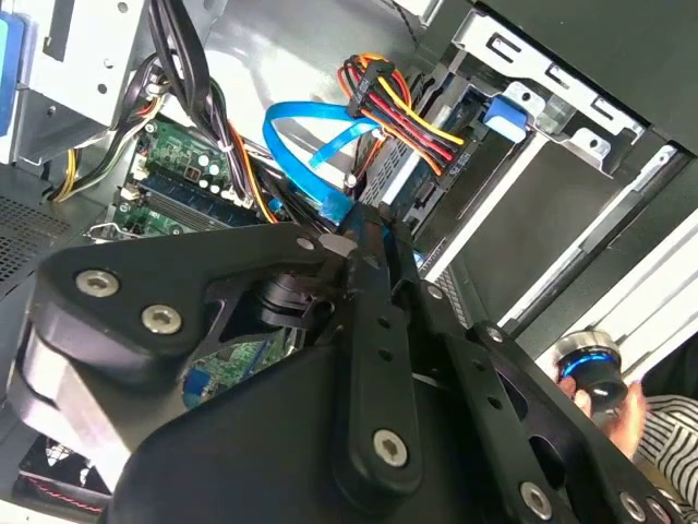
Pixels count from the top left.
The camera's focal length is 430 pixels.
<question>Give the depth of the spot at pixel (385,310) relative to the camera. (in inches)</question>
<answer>3.8 inches</answer>
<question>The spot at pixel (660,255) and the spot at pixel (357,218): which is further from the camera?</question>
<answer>The spot at pixel (660,255)</answer>
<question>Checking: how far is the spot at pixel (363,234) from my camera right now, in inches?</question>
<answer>5.2 inches</answer>
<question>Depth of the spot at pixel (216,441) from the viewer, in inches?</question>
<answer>2.4 inches</answer>
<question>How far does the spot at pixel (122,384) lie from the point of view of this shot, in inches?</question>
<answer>2.6 inches</answer>
